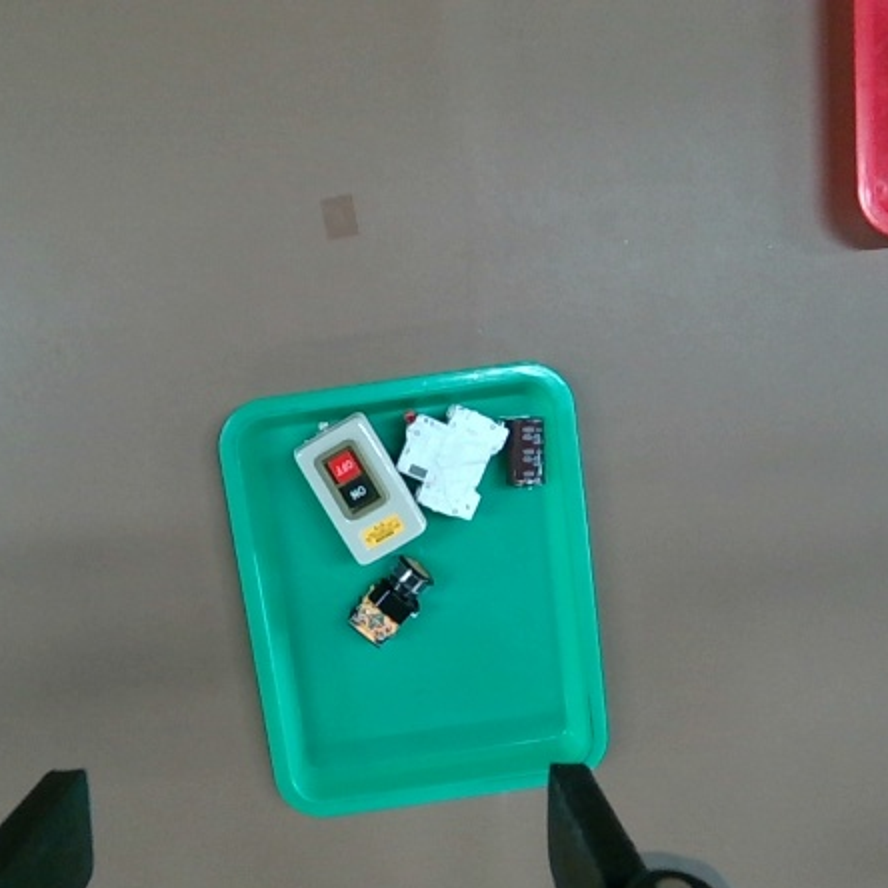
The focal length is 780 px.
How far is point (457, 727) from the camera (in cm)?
63.0
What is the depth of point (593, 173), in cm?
57.0
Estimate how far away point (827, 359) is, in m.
0.59
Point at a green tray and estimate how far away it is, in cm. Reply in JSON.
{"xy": [483, 695], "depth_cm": 62.6}
